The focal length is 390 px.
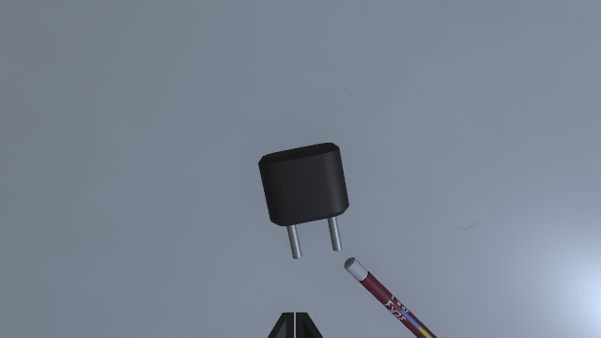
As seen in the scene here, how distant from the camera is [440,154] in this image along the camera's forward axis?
18.8cm

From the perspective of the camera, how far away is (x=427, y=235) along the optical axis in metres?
0.20

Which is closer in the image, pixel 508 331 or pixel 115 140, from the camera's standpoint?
pixel 115 140

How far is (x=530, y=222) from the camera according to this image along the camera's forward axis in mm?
197

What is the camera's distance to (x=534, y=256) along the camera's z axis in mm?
200

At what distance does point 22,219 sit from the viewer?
184 mm

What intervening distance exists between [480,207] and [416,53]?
0.268ft

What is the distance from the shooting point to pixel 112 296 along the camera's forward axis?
0.19 metres

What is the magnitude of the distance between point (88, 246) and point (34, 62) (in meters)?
0.09

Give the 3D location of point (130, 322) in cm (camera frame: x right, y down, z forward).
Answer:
(-8.4, 7.6, 19.6)

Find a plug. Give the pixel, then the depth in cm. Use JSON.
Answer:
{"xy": [305, 189], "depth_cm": 16.8}

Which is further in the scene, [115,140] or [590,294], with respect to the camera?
[590,294]

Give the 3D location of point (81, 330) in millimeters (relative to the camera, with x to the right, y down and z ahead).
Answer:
(-109, 80, 196)

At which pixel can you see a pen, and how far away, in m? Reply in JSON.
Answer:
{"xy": [387, 299], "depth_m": 0.193}

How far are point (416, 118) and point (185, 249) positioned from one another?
0.13 m

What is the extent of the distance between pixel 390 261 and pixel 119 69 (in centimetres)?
15.6

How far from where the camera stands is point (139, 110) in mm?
178

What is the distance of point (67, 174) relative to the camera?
0.18 m
